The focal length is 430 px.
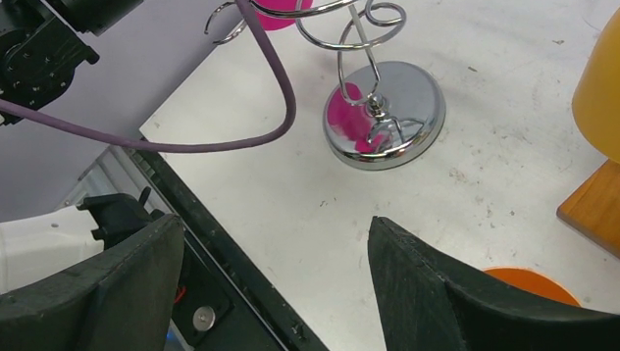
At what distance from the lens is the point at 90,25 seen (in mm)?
308

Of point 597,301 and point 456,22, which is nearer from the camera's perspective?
point 597,301

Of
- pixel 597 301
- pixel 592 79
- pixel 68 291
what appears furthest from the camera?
pixel 597 301

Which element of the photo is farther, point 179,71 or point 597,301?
point 179,71

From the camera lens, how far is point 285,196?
0.54 m

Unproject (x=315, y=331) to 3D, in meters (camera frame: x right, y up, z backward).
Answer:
(0.005, -0.163, -0.447)

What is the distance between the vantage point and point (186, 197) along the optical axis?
60.5 centimetres

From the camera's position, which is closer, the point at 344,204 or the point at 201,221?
the point at 344,204

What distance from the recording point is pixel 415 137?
48.5 cm

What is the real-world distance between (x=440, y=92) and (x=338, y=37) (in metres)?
0.19

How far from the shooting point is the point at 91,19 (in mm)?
304

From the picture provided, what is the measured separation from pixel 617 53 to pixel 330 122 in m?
0.35

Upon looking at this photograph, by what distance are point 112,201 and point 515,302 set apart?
45.0 centimetres

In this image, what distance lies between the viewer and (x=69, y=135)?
0.65 m

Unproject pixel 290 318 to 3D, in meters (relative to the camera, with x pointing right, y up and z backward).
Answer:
(-0.022, -0.158, -0.473)

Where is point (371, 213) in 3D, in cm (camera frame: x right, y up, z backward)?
(6.8, -4.2, -48.2)

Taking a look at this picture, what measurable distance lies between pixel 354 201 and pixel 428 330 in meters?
0.41

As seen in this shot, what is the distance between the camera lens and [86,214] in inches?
16.70

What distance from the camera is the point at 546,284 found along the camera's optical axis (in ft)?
0.81

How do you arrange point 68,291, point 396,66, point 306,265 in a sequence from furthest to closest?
point 396,66 > point 306,265 > point 68,291

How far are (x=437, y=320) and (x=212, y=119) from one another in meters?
0.60

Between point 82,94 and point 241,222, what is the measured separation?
328mm

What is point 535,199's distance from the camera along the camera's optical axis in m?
0.42
